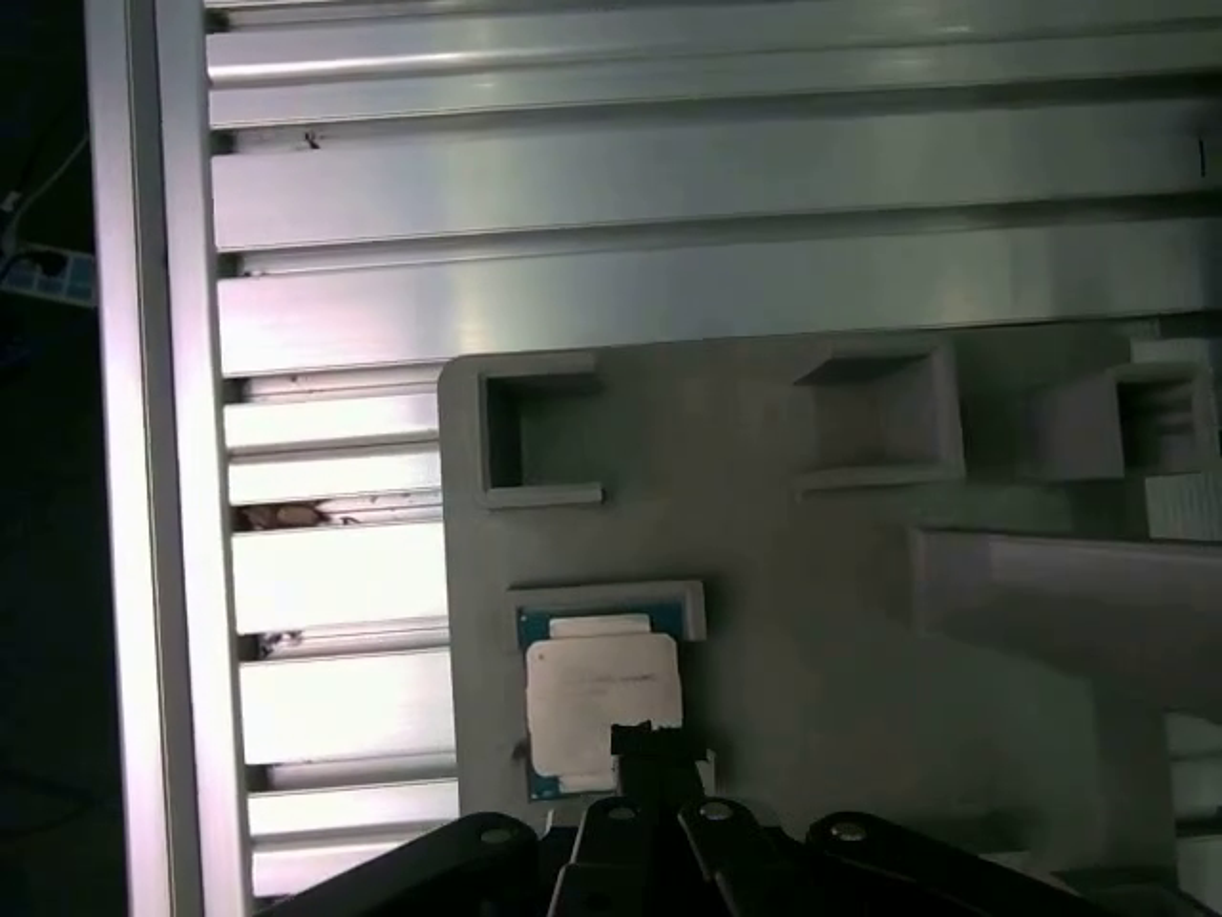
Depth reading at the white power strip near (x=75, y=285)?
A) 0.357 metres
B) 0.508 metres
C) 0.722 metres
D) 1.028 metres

D)

